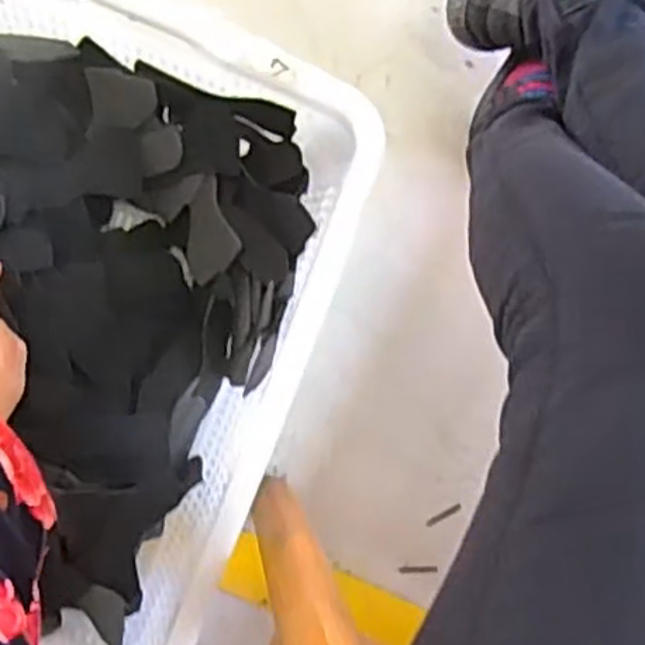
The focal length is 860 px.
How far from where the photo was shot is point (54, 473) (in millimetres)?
688

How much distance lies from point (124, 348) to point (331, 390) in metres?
0.194

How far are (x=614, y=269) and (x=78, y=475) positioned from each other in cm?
48.0

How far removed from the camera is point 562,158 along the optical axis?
1.769 ft

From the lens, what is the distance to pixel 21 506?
44.6 centimetres

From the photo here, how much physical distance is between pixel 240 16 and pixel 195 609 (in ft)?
1.691

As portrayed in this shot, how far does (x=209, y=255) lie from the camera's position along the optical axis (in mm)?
721

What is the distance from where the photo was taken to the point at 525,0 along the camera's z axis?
653mm

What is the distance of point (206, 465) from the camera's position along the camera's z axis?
74.3 centimetres

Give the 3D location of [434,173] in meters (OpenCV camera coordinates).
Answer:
(0.098, -0.134, 0.786)

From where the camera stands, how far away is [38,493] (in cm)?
46.1

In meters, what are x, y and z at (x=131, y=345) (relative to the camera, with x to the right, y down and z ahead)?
(-0.162, 0.020, 0.713)

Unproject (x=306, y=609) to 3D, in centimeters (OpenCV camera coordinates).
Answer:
(-1.2, 17.9, 53.5)

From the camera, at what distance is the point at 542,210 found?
461 mm

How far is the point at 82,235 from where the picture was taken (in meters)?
0.692
